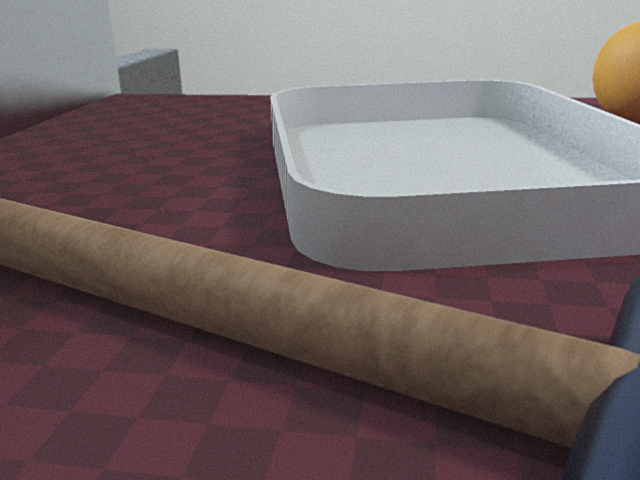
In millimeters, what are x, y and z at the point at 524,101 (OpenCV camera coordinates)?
(143, -97, 451)

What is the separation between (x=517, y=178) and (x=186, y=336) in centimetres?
20.7

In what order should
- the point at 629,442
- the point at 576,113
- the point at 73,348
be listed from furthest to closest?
the point at 576,113
the point at 73,348
the point at 629,442

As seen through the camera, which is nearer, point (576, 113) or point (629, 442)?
point (629, 442)

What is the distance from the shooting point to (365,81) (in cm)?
319.2

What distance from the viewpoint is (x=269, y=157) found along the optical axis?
1.302ft

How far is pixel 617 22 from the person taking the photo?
2.516 m

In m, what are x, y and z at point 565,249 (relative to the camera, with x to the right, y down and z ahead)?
(0.094, 0.004, 0.249)

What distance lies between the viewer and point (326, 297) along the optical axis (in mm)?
174

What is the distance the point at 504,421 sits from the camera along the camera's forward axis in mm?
151

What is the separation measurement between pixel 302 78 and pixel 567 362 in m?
3.360

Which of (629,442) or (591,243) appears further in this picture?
(591,243)

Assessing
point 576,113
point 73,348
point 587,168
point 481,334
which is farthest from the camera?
point 576,113

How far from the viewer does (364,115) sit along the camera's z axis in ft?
1.531

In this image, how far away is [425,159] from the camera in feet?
1.228

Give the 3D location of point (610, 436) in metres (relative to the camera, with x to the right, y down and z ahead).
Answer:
(0.054, 0.036, 0.120)

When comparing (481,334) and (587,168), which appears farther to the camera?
(587,168)

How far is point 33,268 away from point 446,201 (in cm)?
15.0

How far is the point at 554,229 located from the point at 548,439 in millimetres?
114

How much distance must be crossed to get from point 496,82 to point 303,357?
1.134 feet

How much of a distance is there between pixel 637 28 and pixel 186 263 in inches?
14.62

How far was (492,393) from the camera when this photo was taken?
0.487ft

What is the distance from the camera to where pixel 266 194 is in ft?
1.087
